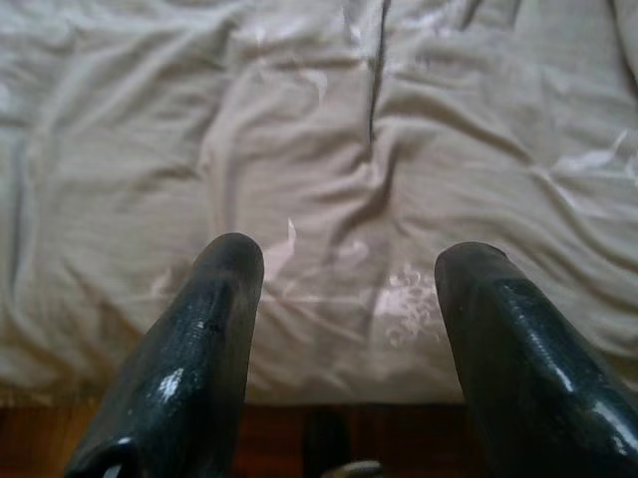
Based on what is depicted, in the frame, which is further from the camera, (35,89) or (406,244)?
(35,89)

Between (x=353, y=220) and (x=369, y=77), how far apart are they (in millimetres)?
134

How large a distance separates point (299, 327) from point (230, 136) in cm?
16.5

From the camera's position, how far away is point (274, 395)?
11.62 inches

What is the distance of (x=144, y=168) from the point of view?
319mm

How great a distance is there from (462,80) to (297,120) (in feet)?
0.493

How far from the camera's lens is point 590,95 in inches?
13.59

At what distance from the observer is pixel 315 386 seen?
0.943ft

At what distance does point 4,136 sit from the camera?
325mm

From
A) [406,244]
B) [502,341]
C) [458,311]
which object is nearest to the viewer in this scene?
[502,341]

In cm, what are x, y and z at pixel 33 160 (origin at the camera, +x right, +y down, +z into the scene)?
(-22.8, -6.2, 31.9)

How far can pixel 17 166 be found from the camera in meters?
0.317

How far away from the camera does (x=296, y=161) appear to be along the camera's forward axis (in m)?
0.321

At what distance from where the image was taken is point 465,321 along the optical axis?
86mm

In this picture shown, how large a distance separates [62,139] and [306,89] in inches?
8.08

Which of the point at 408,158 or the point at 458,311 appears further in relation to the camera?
the point at 408,158

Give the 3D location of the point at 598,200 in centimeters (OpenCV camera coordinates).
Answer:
(22.1, -2.9, 31.0)

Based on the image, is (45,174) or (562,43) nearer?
(45,174)

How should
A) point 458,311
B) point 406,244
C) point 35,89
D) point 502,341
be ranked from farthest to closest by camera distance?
point 35,89 → point 406,244 → point 458,311 → point 502,341

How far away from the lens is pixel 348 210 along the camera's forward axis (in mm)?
308

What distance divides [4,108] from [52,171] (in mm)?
78

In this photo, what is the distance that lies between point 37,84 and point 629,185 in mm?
498

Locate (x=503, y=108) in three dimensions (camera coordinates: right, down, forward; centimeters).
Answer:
(16.0, -11.2, 34.0)
